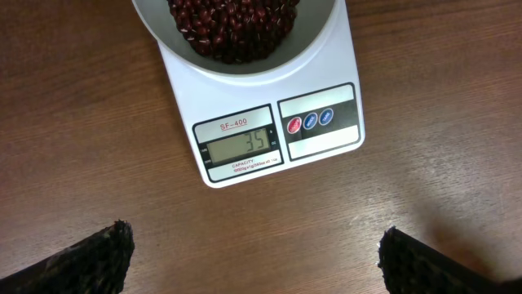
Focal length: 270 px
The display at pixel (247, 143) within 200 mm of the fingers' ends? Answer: Yes.
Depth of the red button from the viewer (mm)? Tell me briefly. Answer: The camera is 230 mm from the red button.
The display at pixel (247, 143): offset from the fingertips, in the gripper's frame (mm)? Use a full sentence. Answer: You'd move 11 mm to the left, 25 mm down and 136 mm forward.
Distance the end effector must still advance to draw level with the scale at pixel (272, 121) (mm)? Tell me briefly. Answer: 142 mm in the pointing direction.
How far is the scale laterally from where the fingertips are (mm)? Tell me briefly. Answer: Roughly 10 mm to the right for the scale.
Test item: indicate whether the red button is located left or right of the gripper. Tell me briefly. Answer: Right, as far as I can tell.
